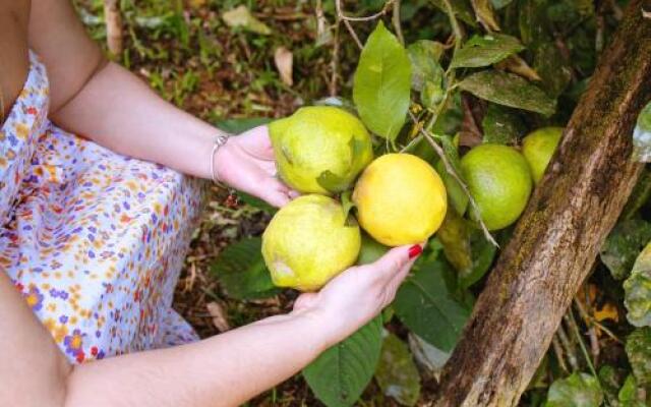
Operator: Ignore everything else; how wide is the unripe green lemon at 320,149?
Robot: approximately 2.9 inches
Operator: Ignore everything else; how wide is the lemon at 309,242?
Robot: approximately 3.2 inches
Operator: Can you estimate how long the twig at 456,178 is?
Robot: approximately 5.4 inches
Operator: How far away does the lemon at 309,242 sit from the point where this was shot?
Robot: approximately 39.3 inches
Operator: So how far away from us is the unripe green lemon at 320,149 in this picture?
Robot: approximately 39.2 inches
